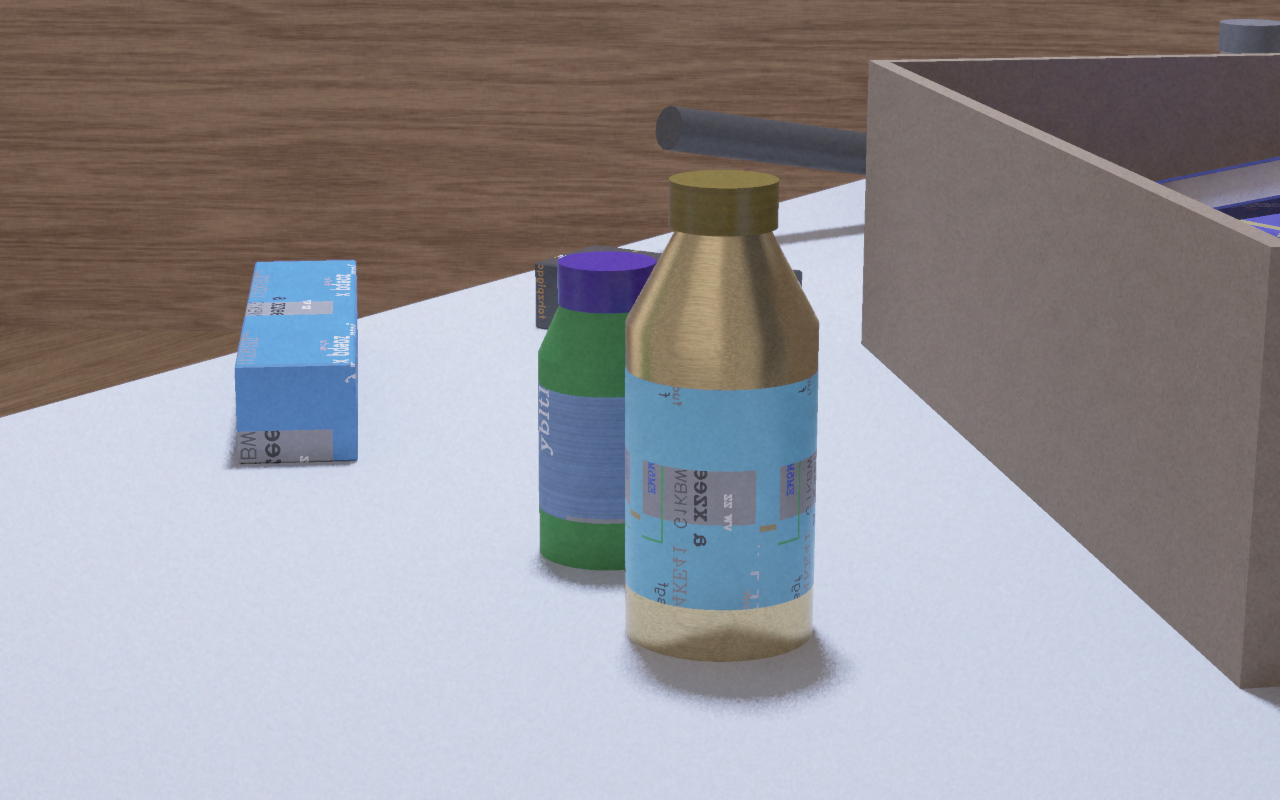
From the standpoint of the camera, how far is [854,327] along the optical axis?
106.0 cm

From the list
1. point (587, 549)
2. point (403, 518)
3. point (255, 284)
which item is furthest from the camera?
point (255, 284)

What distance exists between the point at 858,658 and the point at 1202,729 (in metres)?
0.097

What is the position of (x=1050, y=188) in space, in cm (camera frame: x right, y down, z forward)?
(13.2, -6.8, 78.3)

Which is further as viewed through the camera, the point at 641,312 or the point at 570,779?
the point at 641,312

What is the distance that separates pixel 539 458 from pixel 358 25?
151.13 inches

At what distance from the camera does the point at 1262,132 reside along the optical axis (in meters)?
1.028

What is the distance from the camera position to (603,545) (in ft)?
2.425

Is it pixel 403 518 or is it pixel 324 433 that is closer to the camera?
pixel 403 518

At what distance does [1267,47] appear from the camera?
1.123 meters

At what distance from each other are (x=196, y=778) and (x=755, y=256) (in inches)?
7.87

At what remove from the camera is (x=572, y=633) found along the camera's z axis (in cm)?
68.8

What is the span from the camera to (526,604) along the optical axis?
0.711 metres

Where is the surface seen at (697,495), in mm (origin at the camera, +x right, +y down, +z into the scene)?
(16, 26, 655)

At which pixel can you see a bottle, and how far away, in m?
[721, 432], 0.650 m

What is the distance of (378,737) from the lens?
24.19 inches

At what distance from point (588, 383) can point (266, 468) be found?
0.169m

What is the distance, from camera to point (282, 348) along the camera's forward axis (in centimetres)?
86.6
